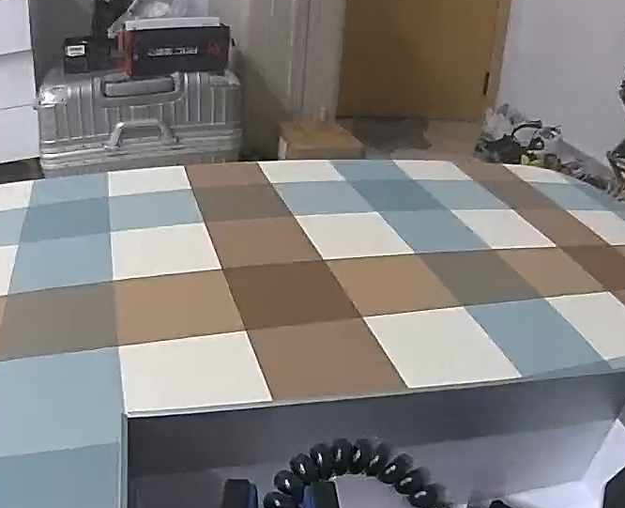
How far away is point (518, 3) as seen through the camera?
2139 mm

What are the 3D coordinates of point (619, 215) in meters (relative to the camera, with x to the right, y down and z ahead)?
(0.301, -0.049, 0.513)

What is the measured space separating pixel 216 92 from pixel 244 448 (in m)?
1.228

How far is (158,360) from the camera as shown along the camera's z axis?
0.263 metres

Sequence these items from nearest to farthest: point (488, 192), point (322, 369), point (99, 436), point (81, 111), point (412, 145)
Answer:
point (99, 436)
point (322, 369)
point (488, 192)
point (81, 111)
point (412, 145)

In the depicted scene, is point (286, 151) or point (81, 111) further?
point (286, 151)

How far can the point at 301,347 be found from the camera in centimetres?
28.2

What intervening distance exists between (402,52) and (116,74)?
1.261m

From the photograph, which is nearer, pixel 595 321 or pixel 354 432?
pixel 354 432

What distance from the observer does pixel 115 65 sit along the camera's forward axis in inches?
50.84

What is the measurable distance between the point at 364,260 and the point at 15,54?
4.390 feet

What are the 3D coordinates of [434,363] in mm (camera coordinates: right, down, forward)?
(61, 54, 282)

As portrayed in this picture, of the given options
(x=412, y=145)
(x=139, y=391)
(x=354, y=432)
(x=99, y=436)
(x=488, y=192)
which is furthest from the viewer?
(x=412, y=145)

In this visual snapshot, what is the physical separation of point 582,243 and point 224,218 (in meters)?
0.282

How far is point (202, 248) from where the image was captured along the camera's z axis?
36.2 cm

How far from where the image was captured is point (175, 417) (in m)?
0.147

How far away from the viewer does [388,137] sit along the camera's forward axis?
207.6cm

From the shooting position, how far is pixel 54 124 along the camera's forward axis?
47.23 inches

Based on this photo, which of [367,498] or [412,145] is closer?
[367,498]

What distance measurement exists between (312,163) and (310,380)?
28.9cm

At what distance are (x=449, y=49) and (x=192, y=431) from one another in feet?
7.604

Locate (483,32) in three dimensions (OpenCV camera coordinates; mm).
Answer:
(710, -942, 2221)

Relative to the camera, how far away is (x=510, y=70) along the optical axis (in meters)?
2.262
